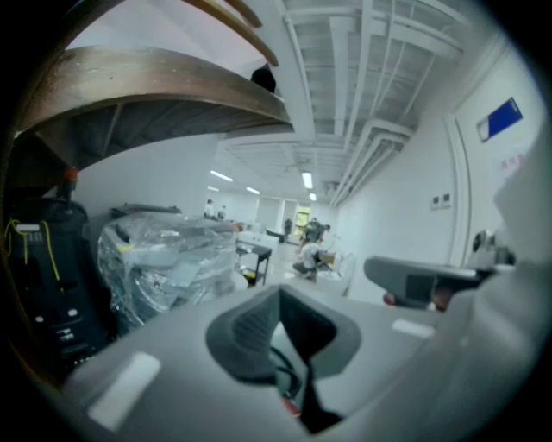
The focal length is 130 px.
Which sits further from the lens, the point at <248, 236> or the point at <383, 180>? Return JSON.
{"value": "point at <248, 236>"}
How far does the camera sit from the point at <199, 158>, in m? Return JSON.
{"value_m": 1.69}
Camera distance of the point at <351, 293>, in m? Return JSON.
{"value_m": 1.95}
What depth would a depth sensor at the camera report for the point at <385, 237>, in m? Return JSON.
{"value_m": 1.32}
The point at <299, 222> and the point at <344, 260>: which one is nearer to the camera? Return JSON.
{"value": "point at <344, 260>"}
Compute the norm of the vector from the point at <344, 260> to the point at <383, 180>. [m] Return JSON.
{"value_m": 1.75}
